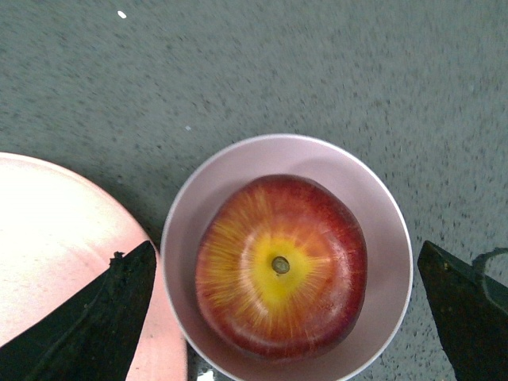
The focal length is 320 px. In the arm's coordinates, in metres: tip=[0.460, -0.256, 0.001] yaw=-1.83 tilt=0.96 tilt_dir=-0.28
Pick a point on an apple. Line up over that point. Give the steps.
Apple: at (280, 266)
Spot straight below the gripper: (277, 266)
Gap right in the image ≈ 0.001 m
Gap up in the image ≈ 0.000 m
Image right, in the arm's axes = (cos(yaw), sin(yaw)) = (cos(-1.83), sin(-1.83)) = (-0.256, -0.967)
Image up, in the arm's axes = (-sin(yaw), cos(yaw)) = (0.967, -0.256)
Move = gap right × image right + gap up × image up = 0.001 × (-0.256, -0.967) + 0.000 × (0.967, -0.256) = (0.000, -0.001) m
Goal = tip + move = (0.460, -0.256) + (0.000, -0.001) = (0.460, -0.257) m
Length of the move = √(0.000² + (-0.001)²) = 0.001 m
Lined up already (within 0.02 m)? 0.001 < 0.02, so yes
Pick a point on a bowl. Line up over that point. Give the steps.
Bowl: at (373, 214)
Spot straight below the gripper: (277, 266)
Gap right in the image ≈ 0.053 m
Gap up in the image ≈ 0.034 m
Image right, in the arm's axes = (cos(yaw), sin(yaw)) = (cos(-1.83), sin(-1.83)) = (-0.256, -0.967)
Image up, in the arm's axes = (-sin(yaw), cos(yaw)) = (0.967, -0.256)
Move = gap right × image right + gap up × image up = 0.053 × (-0.256, -0.967) + 0.034 × (0.967, -0.256) = (0.019, -0.060) m
Goal = tip + move = (0.460, -0.256) + (0.019, -0.060) = (0.479, -0.316) m
Length of the move = √(0.019² + (-0.060)²) = 0.063 m
Lined up already (within 0.02 m)? 0.063 ≥ 0.02, so no
